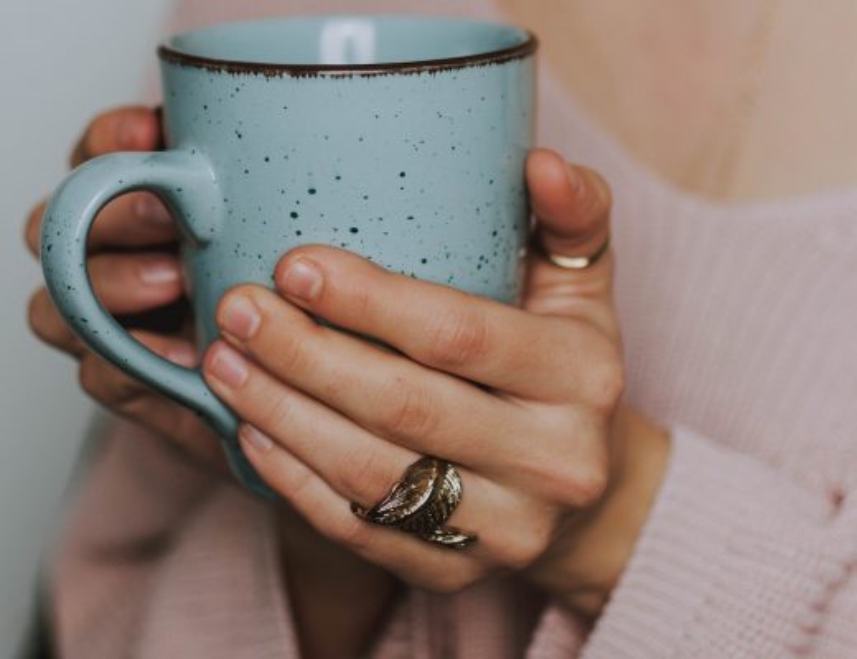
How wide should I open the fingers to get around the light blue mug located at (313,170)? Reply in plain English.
I'd estimate 116 millimetres.
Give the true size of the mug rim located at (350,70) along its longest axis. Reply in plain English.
Around 86 millimetres long.
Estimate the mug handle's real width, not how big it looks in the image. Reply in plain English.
Probably around 40 millimetres.
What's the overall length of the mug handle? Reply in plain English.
It comes to about 80 millimetres.
